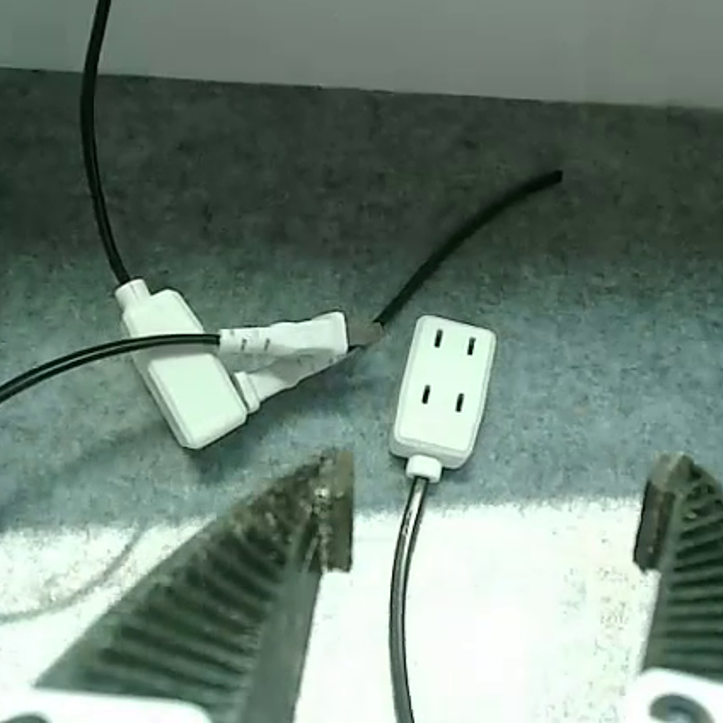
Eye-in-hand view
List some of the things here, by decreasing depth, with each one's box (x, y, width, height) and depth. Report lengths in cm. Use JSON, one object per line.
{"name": "black cable", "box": [375, 171, 188, 156], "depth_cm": 35.7}
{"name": "white electrical plug", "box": [392, 315, 104, 166], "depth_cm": 29.1}
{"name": "black cable", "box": [389, 476, 39, 247], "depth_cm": 28.6}
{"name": "white electrical plug", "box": [234, 353, 109, 60], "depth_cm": 28.0}
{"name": "white electrical plug", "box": [220, 310, 130, 48], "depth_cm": 27.6}
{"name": "white electrical plug", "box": [116, 280, 131, 170], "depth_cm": 25.8}

